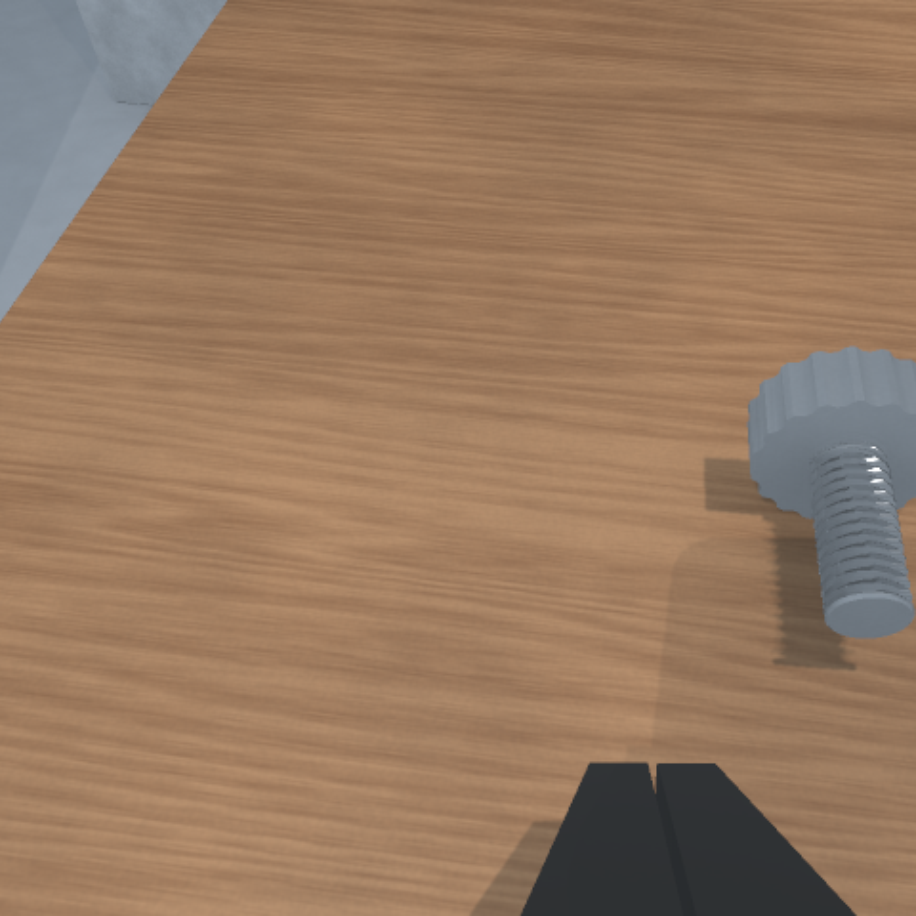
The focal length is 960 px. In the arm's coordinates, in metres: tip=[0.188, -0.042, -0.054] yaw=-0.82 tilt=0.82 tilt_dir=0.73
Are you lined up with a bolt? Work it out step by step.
Bolt: pixel (848, 470)
Going straight down, the gripper lands at: (640, 832)
Offset right in the picture ≈ 0.030 m
Offset up in the picture ≈ 0.046 m
Picture right, in the arm's axes = (cos(yaw), sin(yaw)) = (cos(-0.82), sin(-0.82)) = (0.682, -0.731)
Picture up, in the arm's axes = (-sin(yaw), cos(yaw)) = (0.731, 0.682)
Move = offset right × picture right + offset up × picture up = 0.030 × (0.682, -0.731) + 0.046 × (0.731, 0.682) = (0.054, 0.009) m
Goal = tip + move = (0.188, -0.042) + (0.054, 0.009) = (0.242, -0.033) m
Length of the move = √(0.054² + 0.009²) = 0.055 m
Lined up (within 0.02 m)? 0.055 ≥ 0.02, so no
